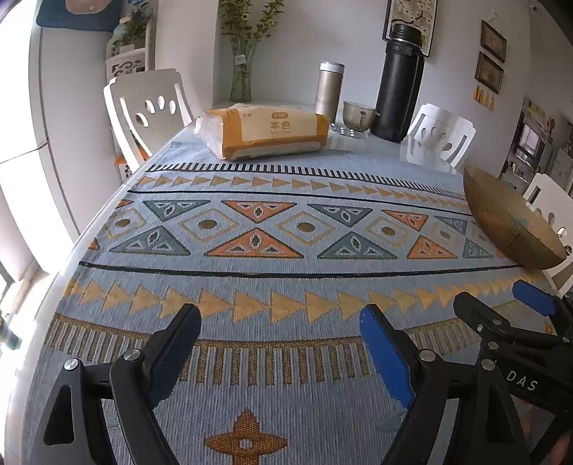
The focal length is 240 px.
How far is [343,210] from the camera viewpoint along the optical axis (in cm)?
27.6

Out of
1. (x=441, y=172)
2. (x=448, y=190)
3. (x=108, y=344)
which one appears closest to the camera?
(x=108, y=344)

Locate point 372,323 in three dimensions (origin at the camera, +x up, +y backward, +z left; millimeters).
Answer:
(-42, -98, -40)

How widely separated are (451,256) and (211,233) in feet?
0.899

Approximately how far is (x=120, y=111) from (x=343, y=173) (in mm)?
536

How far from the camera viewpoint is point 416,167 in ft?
1.531

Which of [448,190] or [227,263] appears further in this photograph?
[448,190]

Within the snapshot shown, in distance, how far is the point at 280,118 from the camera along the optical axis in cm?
34.2

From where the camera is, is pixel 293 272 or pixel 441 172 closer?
pixel 293 272

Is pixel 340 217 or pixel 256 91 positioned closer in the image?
pixel 340 217

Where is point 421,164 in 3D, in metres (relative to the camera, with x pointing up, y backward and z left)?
(0.169, -0.498, -0.333)

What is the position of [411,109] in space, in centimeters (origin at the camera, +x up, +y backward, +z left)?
(35.7, -54.6, -36.1)

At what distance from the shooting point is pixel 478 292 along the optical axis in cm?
19.4

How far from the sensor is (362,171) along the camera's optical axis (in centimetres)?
38.1

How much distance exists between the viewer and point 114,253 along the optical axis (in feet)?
0.582

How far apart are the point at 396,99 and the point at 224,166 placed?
0.537 meters

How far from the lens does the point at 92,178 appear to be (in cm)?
75.4

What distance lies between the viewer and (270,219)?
24.4 centimetres

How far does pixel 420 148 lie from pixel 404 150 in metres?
0.155

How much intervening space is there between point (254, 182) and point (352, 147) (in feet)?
0.972

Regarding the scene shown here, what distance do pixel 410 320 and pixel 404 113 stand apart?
0.620 metres

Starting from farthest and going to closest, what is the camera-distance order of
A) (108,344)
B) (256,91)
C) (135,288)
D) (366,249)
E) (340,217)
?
(256,91) → (340,217) → (366,249) → (135,288) → (108,344)

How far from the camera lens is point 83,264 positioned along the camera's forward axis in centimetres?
15.9
